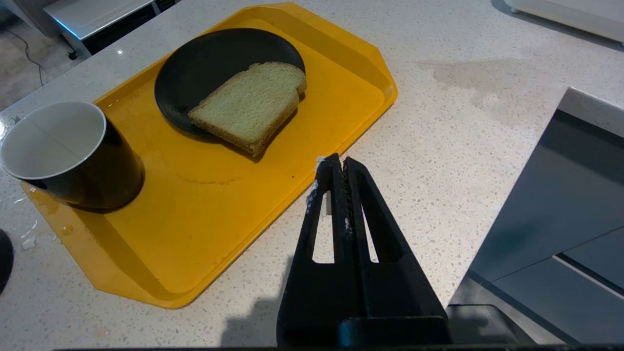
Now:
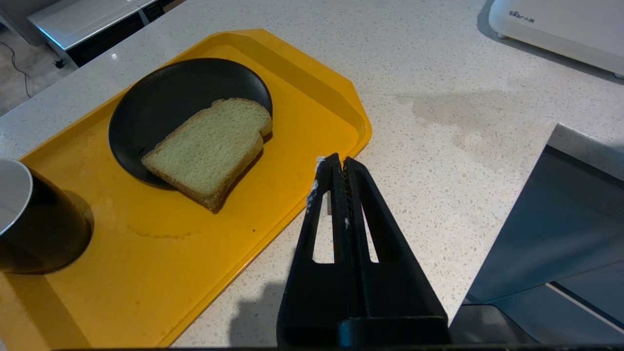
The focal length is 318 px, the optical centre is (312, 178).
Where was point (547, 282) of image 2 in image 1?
[553, 255]
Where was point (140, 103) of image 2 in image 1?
[181, 67]
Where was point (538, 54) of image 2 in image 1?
[550, 27]
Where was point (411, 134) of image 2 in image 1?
[433, 96]
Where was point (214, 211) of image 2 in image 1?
[255, 160]
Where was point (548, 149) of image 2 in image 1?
[558, 114]
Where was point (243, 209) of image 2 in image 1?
[282, 159]
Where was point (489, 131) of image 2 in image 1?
[505, 94]
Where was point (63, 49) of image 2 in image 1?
[79, 39]
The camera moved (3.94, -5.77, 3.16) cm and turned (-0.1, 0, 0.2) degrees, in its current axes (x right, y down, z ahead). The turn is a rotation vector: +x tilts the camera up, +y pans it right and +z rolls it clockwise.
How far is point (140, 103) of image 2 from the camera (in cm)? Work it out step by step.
Same point in image 1: (181, 67)
Lens distortion: small
With the camera's turn undone = (181, 67) rotated by (0.1, 0, -0.2) degrees = (181, 67)
Parallax in x = 181 − 140 = 41 px
Pixels from centre = 181 − 312 = -131 px
Depth = (focal length × move right − pixels from centre × move ahead) / parallax = (318 × 3.94 − (-131) × 3.16) / 41 = (1252.92 − (-413.96)) / 41 = 1666.88 / 41 = 40.7 cm
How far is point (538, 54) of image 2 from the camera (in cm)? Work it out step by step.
Same point in image 1: (550, 27)
Lens distortion: small
With the camera's turn undone = (550, 27) rotated by (0.1, 0, -0.2) degrees = (550, 25)
Parallax in y = 25 − 54 = -29 px
Pixels from centre = 25 − 178 = -153 px
Depth = (focal length × move down − pixels from centre × move ahead) / parallax = (318 × (-5.77) − (-153) × 3.16) / (-29) = (-1834.86 − (-483.48)) / (-29) = -1351.38 / (-29) = 46.6 cm
